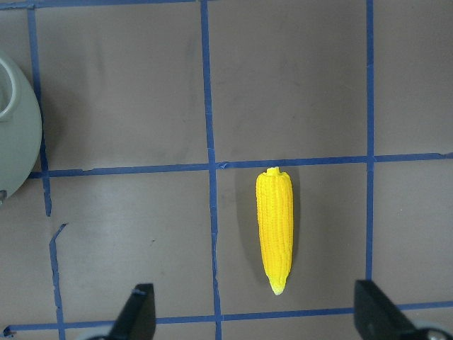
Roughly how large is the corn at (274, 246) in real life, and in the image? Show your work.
True span ~ 18.7 cm
Endpoints: (274, 167), (274, 293)
Span in pixels = 293 - 167 = 126 px
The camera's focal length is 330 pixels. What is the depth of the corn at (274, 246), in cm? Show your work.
Depth = focal length * true span / span in pixels = 330 * 18.7 / 126 = 49.0 cm
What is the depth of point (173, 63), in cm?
46.5
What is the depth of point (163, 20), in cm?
45.8
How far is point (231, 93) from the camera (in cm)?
47.2
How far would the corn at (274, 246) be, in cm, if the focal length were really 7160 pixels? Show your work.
Depth = focal length * true span / span in pixels = 7160 * 18.7 / 126 = 1062.6 cm
